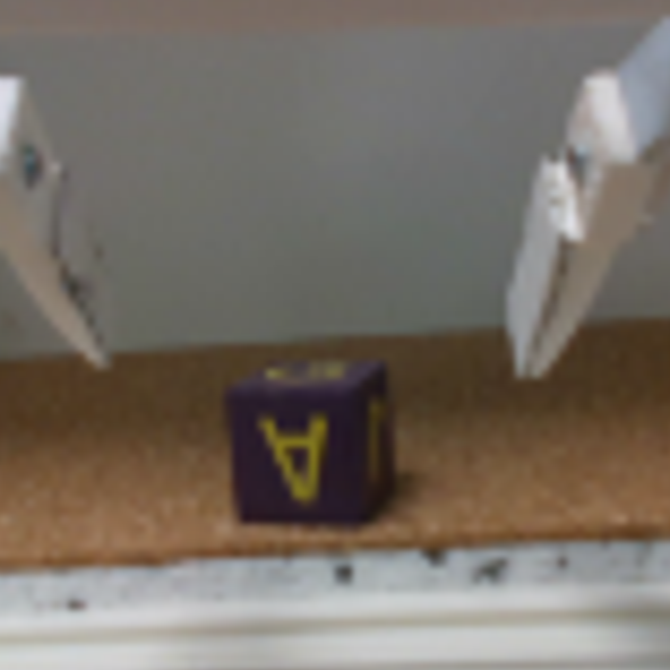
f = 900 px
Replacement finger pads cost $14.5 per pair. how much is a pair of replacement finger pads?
$14.5 per pair
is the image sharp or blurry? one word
blurry
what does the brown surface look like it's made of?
looks like cork
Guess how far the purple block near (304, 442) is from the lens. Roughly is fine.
9 inches.
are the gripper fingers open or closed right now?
open, fingers wide apart
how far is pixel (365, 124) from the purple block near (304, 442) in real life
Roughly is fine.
12 inches.
